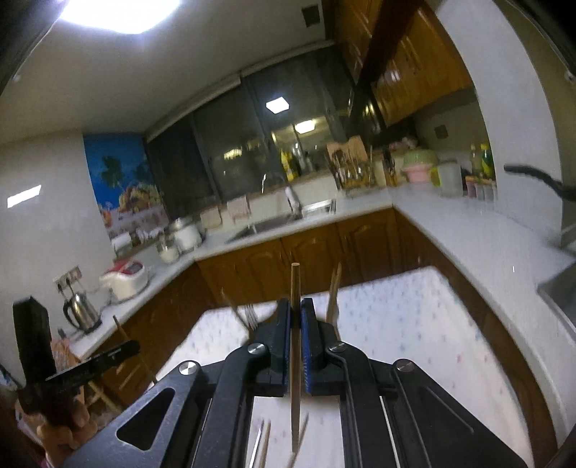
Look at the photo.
the surface at <235, 263> distance from viewpoint: 1.49 m
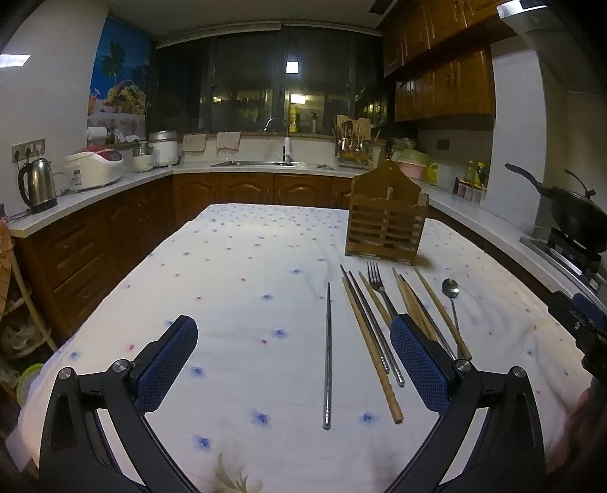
the surface at <265, 58> distance from viewpoint: 1.59 m
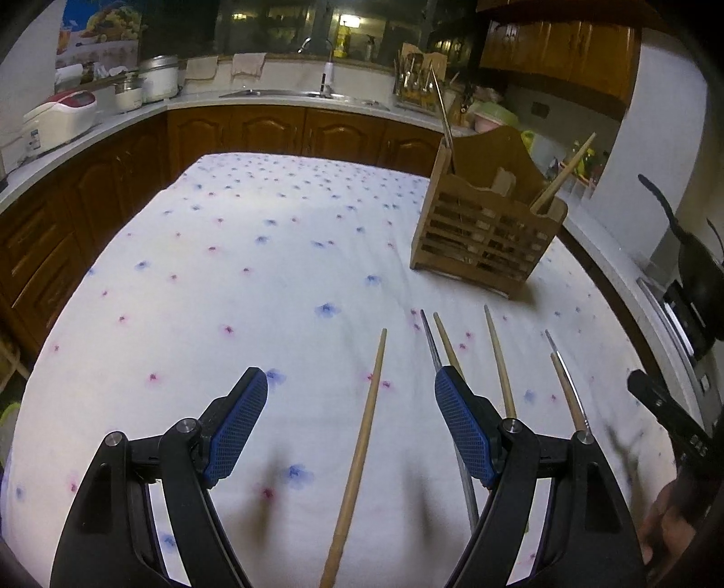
the surface at <519, 323> distance from viewpoint: 0.27 m
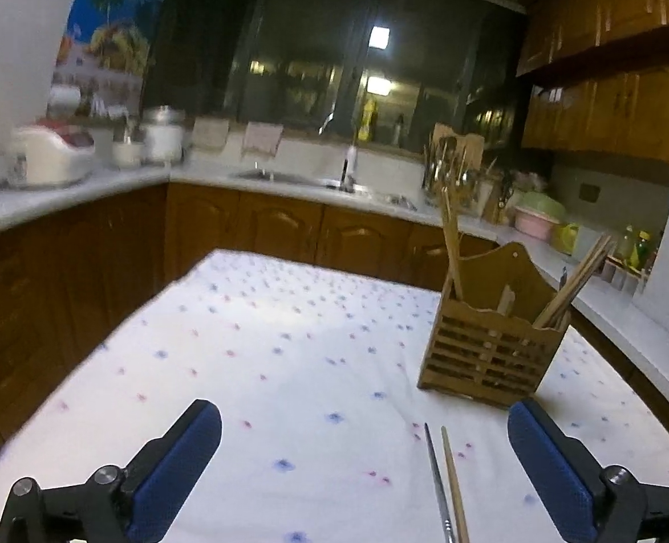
the surface at <349, 228> distance from viewpoint: 1.37 m
